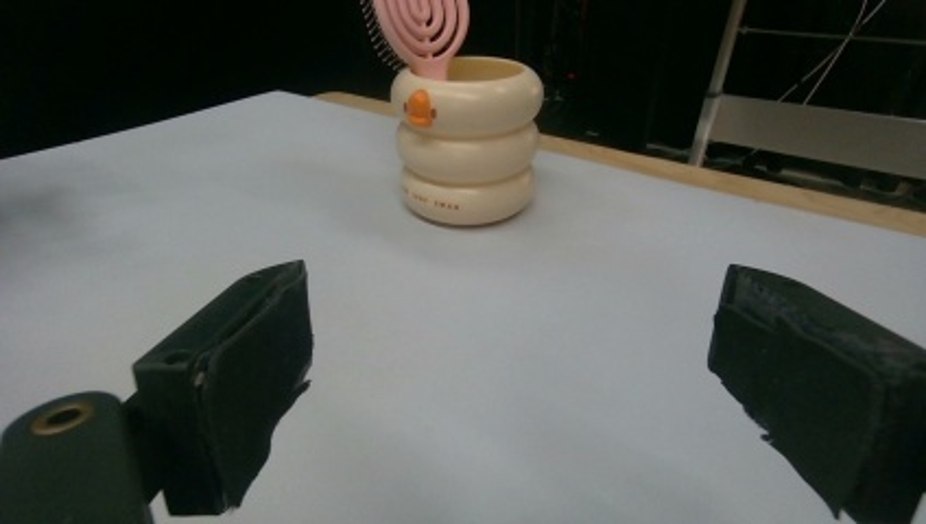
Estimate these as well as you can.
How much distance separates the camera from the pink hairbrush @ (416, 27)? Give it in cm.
29.2 cm
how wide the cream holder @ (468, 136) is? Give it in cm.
9.5 cm
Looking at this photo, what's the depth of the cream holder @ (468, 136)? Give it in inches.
11.7 in
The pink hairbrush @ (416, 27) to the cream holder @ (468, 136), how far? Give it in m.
0.074 m
